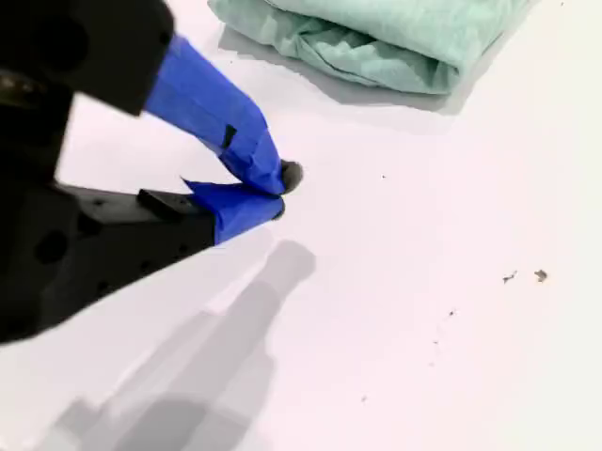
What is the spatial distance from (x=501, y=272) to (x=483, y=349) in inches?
1.04

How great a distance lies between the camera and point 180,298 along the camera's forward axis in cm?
16.4

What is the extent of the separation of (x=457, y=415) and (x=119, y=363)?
0.12 metres

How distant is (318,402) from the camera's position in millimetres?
119

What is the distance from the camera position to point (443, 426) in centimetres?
10.3

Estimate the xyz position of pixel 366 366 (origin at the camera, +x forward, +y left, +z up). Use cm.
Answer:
(11.9, -1.3, -4.8)

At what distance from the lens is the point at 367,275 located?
0.14 metres

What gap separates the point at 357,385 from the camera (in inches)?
4.62

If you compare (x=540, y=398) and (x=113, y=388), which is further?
(x=113, y=388)

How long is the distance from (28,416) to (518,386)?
17.0 centimetres

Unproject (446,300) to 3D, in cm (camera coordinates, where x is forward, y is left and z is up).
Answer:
(12.3, -3.8, -2.8)

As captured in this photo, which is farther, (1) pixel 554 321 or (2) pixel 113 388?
(2) pixel 113 388

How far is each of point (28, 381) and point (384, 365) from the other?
0.469 ft

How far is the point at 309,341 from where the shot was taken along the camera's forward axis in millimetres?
131

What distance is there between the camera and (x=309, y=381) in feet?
0.40

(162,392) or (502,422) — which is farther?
(162,392)

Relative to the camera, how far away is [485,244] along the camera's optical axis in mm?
129

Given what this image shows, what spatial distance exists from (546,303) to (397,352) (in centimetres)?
4.3

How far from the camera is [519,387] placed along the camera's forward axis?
10.2 cm

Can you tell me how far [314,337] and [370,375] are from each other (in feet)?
0.07

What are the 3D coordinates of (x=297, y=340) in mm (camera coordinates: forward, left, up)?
(134, 8, -45)
